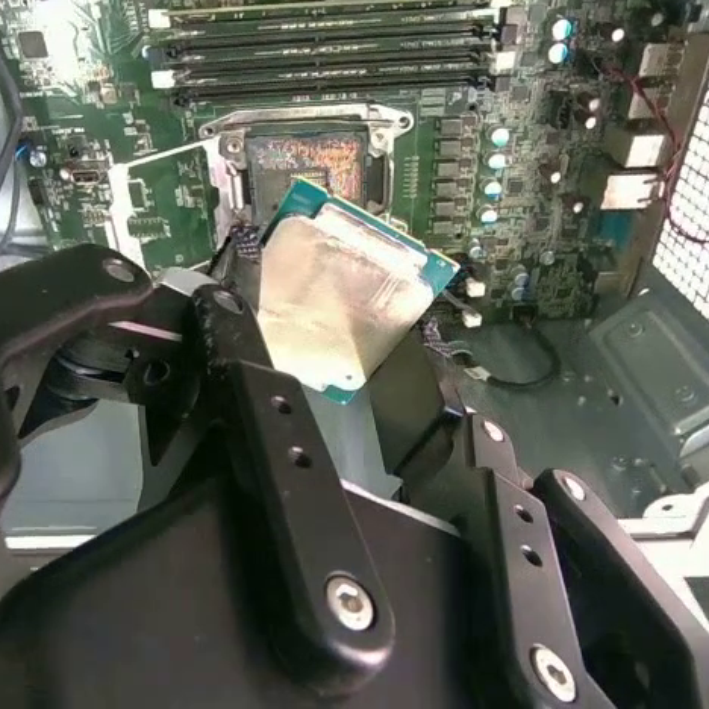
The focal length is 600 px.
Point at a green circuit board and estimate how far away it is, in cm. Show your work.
Pixel: (131, 68)
Edge pixels: (29, 150), (608, 150)
Size in pixels = 608 - 29 = 579 px
Physical size ≈ 28.2 cm
Distance = focal length × physical size / size in pixels = 600 × 28.2 / 579 = 29.2 cm
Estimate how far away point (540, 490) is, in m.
0.110
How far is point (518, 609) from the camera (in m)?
0.072
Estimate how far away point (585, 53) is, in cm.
26.5
